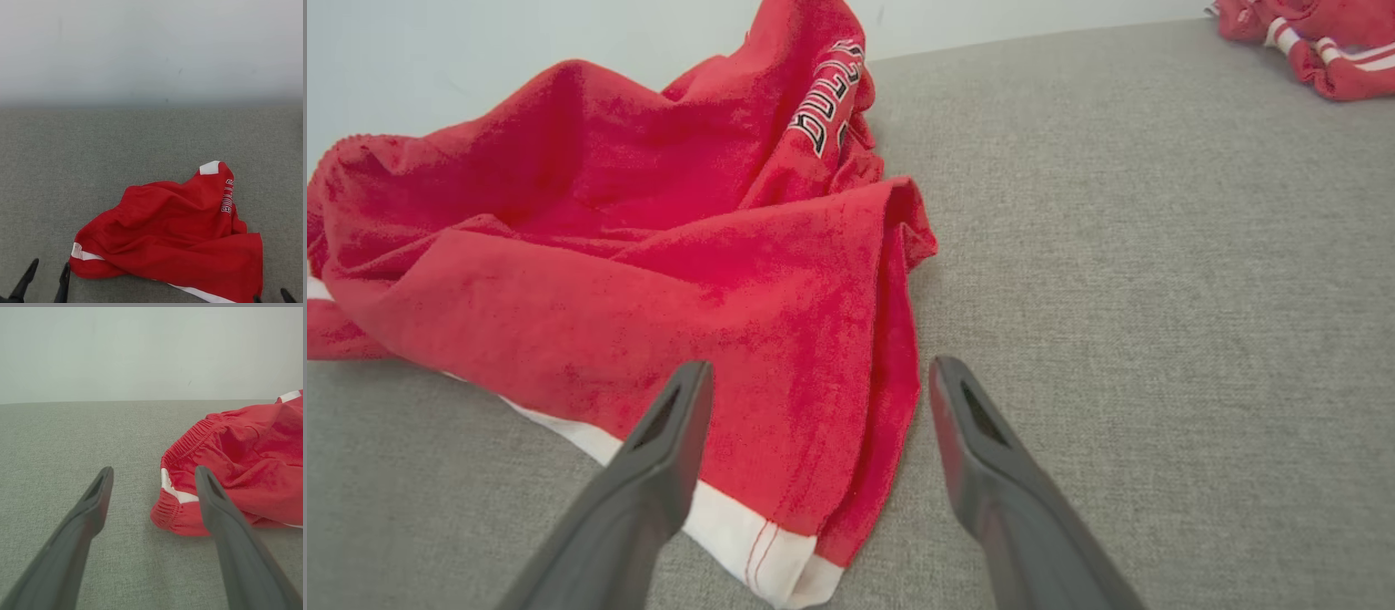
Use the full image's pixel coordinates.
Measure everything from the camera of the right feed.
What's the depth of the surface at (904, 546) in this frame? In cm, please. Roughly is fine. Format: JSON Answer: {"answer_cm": 14}
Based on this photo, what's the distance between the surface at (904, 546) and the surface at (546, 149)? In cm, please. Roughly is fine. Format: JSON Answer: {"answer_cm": 22}
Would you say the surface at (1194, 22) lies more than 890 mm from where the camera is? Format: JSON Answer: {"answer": false}
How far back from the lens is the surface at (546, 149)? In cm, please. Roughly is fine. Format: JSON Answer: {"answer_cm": 24}
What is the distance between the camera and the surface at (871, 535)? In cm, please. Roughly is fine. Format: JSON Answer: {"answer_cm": 15}
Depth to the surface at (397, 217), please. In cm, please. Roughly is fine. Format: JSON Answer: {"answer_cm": 23}
